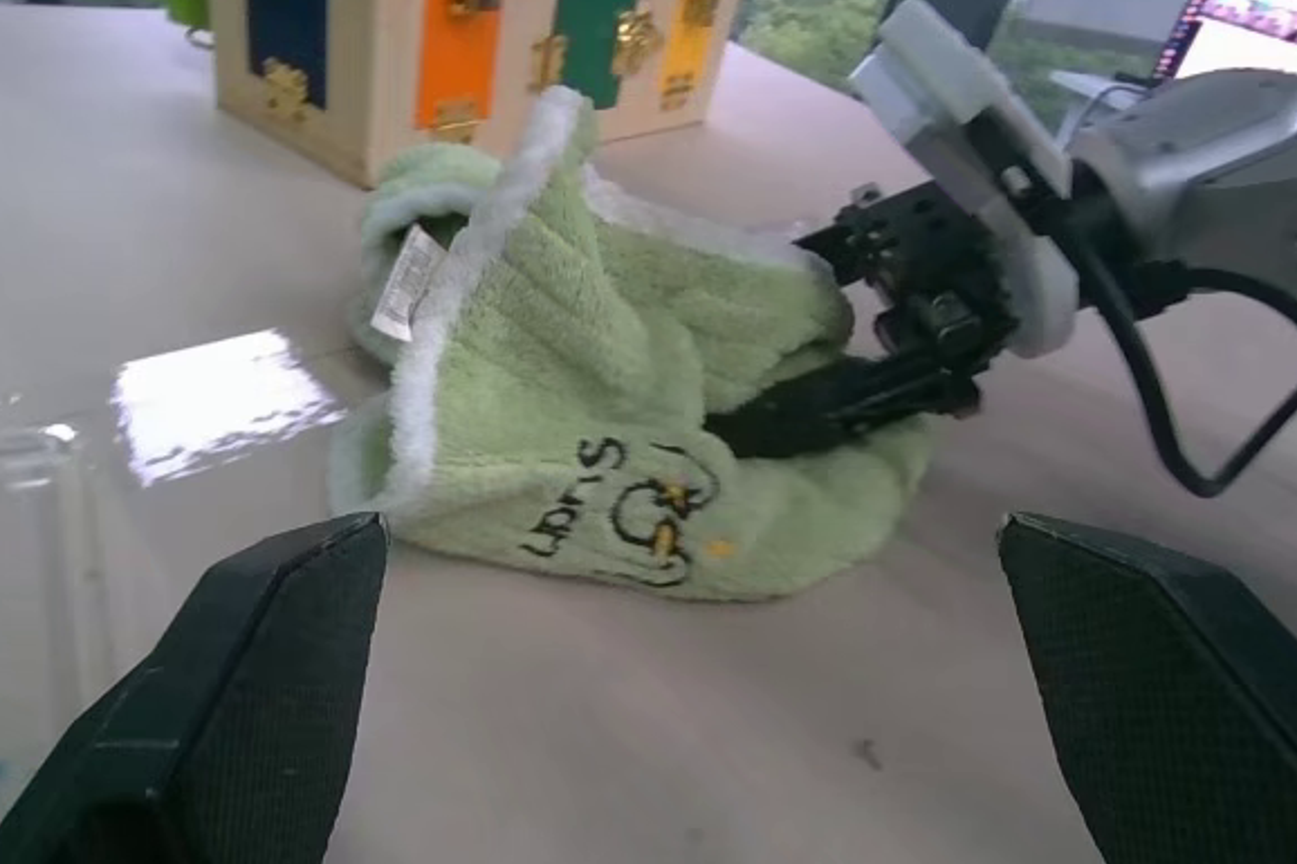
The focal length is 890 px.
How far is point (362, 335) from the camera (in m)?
0.29
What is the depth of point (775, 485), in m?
0.27
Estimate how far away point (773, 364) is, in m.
0.28
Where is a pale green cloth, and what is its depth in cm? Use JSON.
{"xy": [591, 319], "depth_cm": 23.2}
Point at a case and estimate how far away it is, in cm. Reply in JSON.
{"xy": [355, 61], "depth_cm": 36.6}
